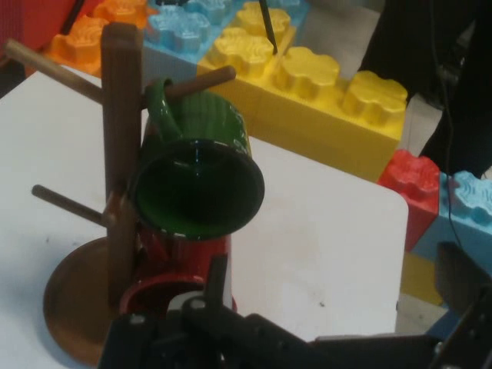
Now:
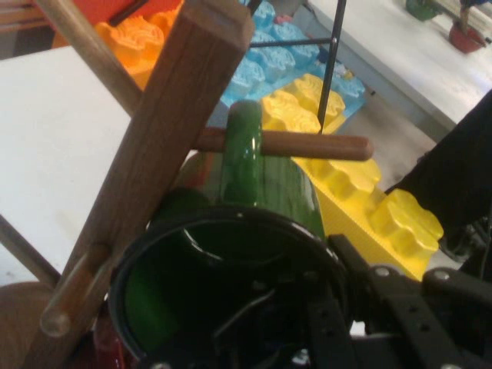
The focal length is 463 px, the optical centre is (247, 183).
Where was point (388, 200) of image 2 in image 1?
[351, 84]
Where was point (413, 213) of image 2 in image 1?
[376, 86]
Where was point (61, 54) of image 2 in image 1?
[38, 77]
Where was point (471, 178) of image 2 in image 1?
[416, 37]
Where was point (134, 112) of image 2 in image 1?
[102, 103]
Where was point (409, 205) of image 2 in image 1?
[370, 81]
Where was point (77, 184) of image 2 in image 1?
[94, 168]
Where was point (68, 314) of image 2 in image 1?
[114, 214]
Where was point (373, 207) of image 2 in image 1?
[342, 95]
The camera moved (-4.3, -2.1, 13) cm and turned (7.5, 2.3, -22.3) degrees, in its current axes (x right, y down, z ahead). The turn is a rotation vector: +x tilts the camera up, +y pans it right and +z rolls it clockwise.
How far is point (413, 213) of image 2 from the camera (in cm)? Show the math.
Match in image 1: (376, 86)
Lens distortion: small
Corrected for the turn = (376, 86) rotated by (-7.5, -2.3, 22.3) degrees = (370, 198)
Disparity in x = 370 - 413 = -43 px
Pixels from centre = 370 - 247 = 123 px
Depth = (focal length · move right - pixels from centre · move ahead) / disparity = (463 · (-4.3) - 123 · 13) / (-43) = (-1990.9 - 1599) / (-43) = -3589.9 / (-43) = 83.5 cm
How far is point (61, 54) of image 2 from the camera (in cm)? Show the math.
Match in image 1: (38, 77)
Lens distortion: small
Corrected for the turn = (38, 77) rotated by (-7.5, -2.3, 22.3) degrees = (67, 63)
Disparity in y = 63 - 54 = 9 px, too small to triangulate
Estimated depth ≈ 56.2 cm
